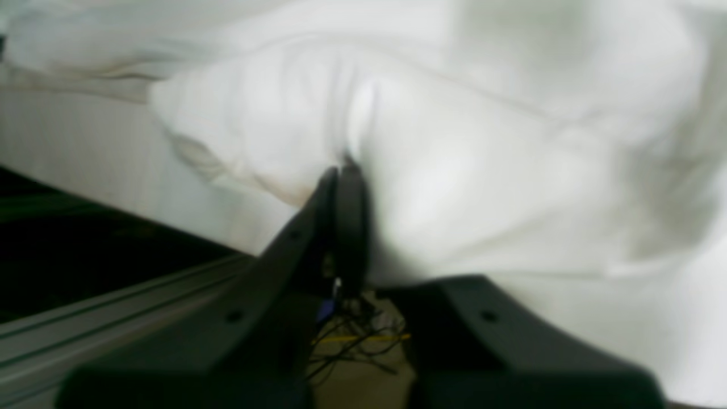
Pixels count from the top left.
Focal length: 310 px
So how far away from us is point (190, 343) in this picture? Report lengths in cm. A rough figure will do.

5 cm

Give the depth of point (122, 141) relative to the camera. Report lengths in cm. A rough figure will do.

25 cm

Along the viewing direction, how far away is point (83, 29)? Report lengths in cm. A rough figure will do.

24 cm

What distance separates point (81, 136) from point (104, 140)? Report lengths in cm. A rough figure will do.

3 cm

i need the depth for point (295, 240)
Report lengths in cm. A rough figure will do.

8 cm

Give me the range from the camera to point (59, 162). Report lengths in cm. A rough figure will do.

29 cm

What's the z-distance of point (81, 136) from the camera? Report lengths in cm. A rough figure will do.

27 cm

How far away does point (104, 140) sit from the point where this was shot? Report lengths in cm. A rough figure will do.

26 cm

